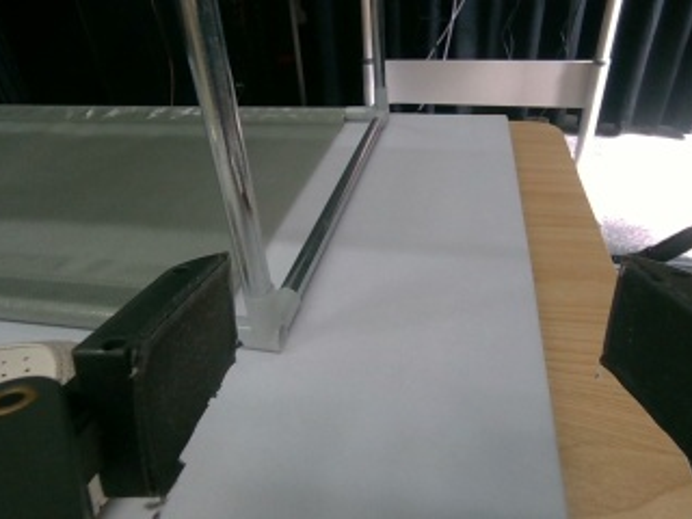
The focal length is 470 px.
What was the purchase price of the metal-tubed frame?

The photo cannot show this.

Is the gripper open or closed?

The gripper is open.

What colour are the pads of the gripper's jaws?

The pads of the gripper's jaws are black.

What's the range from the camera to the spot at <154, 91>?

60.3 inches or so.

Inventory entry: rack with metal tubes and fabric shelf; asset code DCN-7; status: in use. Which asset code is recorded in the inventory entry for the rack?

DCN-7

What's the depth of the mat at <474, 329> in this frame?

Approximately 7.3 inches.

